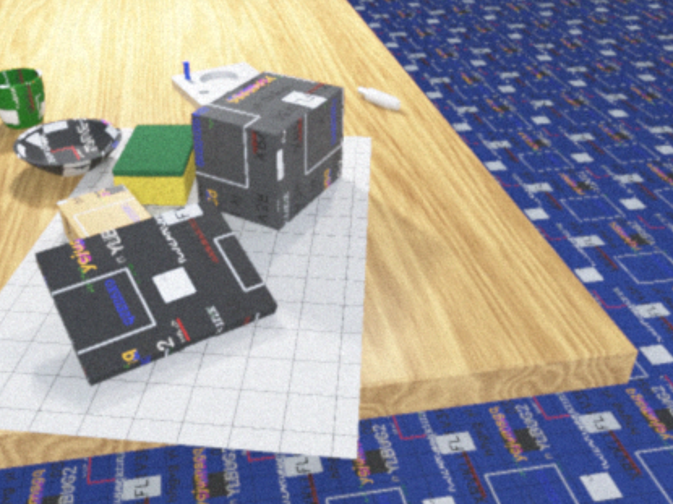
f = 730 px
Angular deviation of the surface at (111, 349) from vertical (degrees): 69
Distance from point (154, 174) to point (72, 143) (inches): 5
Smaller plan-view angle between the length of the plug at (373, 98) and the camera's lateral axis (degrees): 46
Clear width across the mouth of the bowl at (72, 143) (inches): 3
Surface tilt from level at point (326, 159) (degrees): 90
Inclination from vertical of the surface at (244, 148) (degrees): 0
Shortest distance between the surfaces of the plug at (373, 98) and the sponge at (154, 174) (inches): 8
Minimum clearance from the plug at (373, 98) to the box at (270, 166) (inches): 6
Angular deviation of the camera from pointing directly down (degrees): 55
